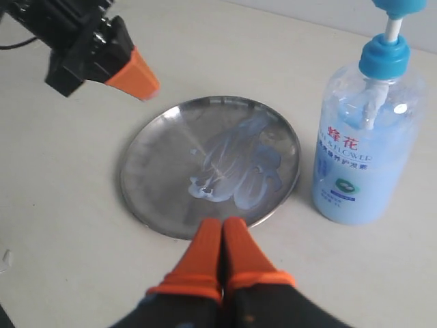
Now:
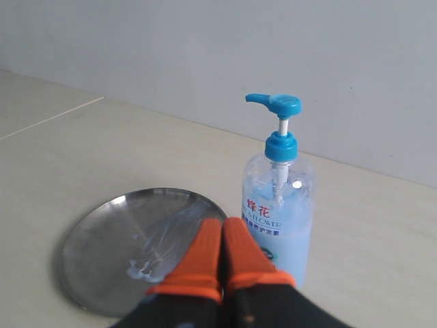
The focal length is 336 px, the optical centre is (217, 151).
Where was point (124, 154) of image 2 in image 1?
[175, 54]
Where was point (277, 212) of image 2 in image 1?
[369, 145]
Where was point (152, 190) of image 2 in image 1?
[208, 100]
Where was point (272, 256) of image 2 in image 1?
[353, 189]
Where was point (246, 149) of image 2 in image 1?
[317, 42]
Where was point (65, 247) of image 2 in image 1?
[125, 162]
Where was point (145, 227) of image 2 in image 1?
[204, 141]
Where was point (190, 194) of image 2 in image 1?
[250, 103]
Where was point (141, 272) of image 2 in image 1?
[203, 190]
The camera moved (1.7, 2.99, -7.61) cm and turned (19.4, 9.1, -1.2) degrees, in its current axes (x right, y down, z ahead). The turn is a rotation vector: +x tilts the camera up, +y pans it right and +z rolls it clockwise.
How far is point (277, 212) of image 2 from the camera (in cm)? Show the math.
Match in image 1: (369, 145)
Lens distortion: small
Without the rotation = (369, 145) rotated by (-19.4, -9.1, 1.2) degrees = (313, 262)
Disparity in y = 262 − 212 = 50 px
Pixels from centre = 262 − 151 = 111 px
Depth = (focal length × move down − pixels from centre × move ahead) ÷ disparity = (336 × 2.99 − 111 × (-7.61)) ÷ 50 = (1004.64 − (-844.71)) ÷ 50 = 1849.35 ÷ 50 = 37.0 cm
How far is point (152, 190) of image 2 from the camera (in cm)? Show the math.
Match in image 1: (208, 100)
Lens distortion: small
Without the rotation = (208, 100) rotated by (-19.4, -9.1, 1.2) degrees = (153, 214)
Disparity in y = 214 − 190 = 24 px
Pixels from centre = 214 − 151 = 63 px
Depth = (focal length × move down − pixels from centre × move ahead) ÷ disparity = (336 × 2.99 − 63 × (-7.61)) ÷ 24 = (1004.64 − (-479.43)) ÷ 24 = 1484.07 ÷ 24 = 61.8 cm
